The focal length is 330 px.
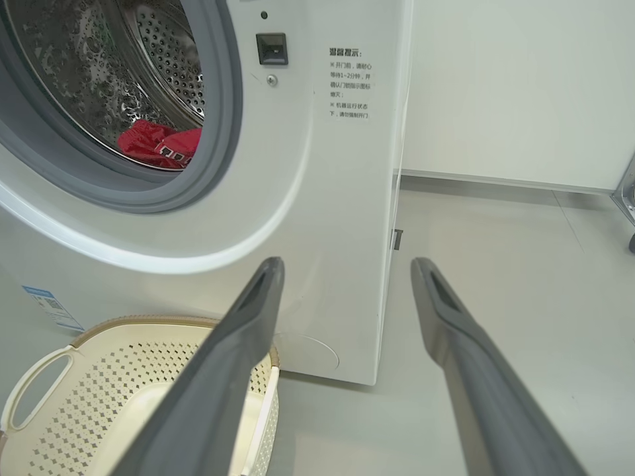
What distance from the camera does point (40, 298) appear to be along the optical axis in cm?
51.5

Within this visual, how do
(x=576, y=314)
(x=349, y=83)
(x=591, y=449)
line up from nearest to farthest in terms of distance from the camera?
1. (x=349, y=83)
2. (x=591, y=449)
3. (x=576, y=314)

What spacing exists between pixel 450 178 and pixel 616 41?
42.2 centimetres

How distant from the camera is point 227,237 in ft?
1.154

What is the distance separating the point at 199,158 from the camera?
293mm

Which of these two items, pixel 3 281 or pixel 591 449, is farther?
pixel 3 281

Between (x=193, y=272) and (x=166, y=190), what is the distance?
3.93 inches

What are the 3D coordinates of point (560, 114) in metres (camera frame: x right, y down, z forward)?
(0.538, -0.274, 0.682)

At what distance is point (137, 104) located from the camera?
0.572 metres

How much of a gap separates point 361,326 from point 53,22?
55.6 centimetres

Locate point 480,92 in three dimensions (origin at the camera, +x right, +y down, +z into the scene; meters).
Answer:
(0.362, -0.323, 0.699)

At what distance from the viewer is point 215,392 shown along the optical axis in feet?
0.203

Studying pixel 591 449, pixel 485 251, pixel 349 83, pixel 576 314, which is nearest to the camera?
pixel 349 83

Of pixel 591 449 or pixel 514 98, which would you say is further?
pixel 514 98

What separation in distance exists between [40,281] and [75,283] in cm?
7.0

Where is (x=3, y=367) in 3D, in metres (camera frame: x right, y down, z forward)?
(-0.525, 0.217, 0.544)

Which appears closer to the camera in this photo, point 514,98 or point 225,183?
point 225,183

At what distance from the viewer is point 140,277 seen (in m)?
0.409

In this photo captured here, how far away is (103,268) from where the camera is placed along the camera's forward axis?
1.360 feet

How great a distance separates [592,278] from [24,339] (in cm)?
108.9

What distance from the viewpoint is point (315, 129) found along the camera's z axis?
0.236m

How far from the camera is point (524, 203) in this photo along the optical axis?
2.755 ft

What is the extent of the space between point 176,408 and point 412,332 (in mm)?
545
